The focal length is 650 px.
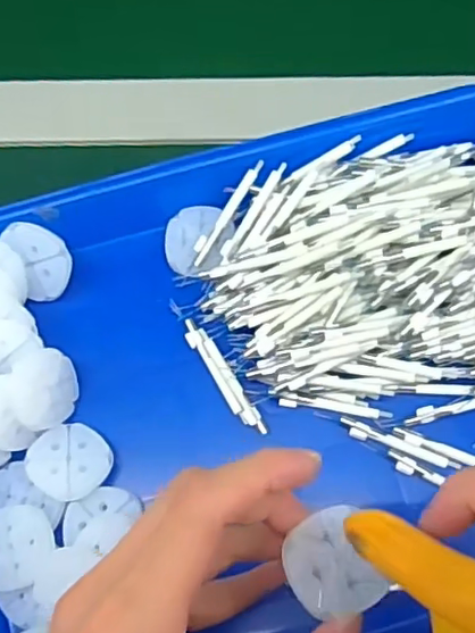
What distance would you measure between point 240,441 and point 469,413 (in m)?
0.111

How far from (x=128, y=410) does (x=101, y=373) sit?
0.079ft

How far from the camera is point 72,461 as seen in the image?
295 mm

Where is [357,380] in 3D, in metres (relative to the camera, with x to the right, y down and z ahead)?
(0.057, 0.032, 0.303)

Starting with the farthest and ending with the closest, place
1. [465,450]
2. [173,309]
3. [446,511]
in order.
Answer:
[173,309] > [465,450] > [446,511]

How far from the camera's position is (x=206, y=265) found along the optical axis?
0.329 metres

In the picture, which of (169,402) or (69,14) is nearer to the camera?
(169,402)

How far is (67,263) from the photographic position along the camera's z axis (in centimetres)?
32.6

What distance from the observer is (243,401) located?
307 mm

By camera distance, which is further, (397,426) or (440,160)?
(440,160)

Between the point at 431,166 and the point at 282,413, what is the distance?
142mm

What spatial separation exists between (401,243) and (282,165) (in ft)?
0.233

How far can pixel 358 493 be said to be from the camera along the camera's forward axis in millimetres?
296

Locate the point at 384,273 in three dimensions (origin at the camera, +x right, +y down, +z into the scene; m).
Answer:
(0.071, -0.019, 0.313)

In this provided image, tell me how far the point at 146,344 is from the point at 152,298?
0.024 meters

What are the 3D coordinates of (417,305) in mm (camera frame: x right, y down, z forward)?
(84, -4, 302)

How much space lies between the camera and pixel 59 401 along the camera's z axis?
306mm

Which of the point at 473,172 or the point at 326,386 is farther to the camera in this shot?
the point at 473,172

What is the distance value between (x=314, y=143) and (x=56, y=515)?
0.704 ft

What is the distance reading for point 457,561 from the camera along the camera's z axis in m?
0.169

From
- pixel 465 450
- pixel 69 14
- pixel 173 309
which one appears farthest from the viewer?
pixel 69 14

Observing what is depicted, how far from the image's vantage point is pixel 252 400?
30.9 cm

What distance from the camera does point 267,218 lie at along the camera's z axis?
32.7 cm
